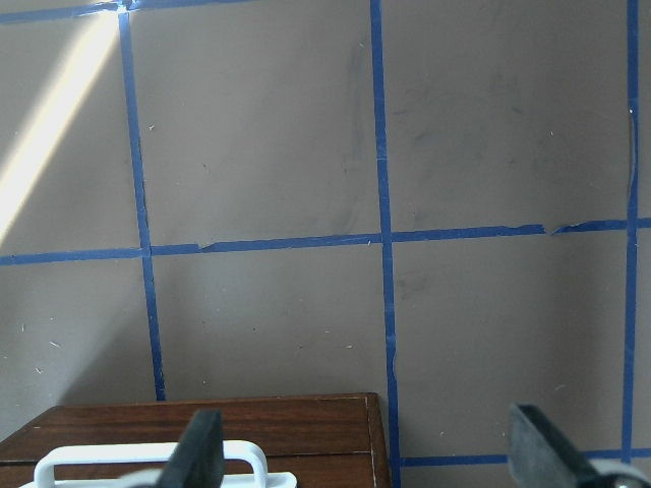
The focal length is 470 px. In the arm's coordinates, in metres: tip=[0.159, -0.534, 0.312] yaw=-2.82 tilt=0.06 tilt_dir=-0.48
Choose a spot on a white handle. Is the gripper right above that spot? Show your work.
White handle: pixel (247, 451)
Going straight down, the gripper lands at: (355, 284)
Error right in the image ≈ -0.077 m
Error up in the image ≈ -0.092 m
Image right, in the arm's axes = (cos(yaw), sin(yaw)) = (cos(-2.82), sin(-2.82)) = (-0.949, -0.316)
Image up, in the arm's axes = (-sin(yaw), cos(yaw)) = (0.316, -0.949)
Move = error right * image right + error up * image up = -0.077 * (-0.949, -0.316) + (-0.092) * (0.316, -0.949) = (0.044, 0.112) m
Target = tip + move = (0.159, -0.534) + (0.044, 0.112) = (0.203, -0.422) m
Distance to move = sqrt(0.044^2 + 0.112^2) = 0.120 m
Lined up (within 0.02 m)? 0.120 >= 0.02, so no
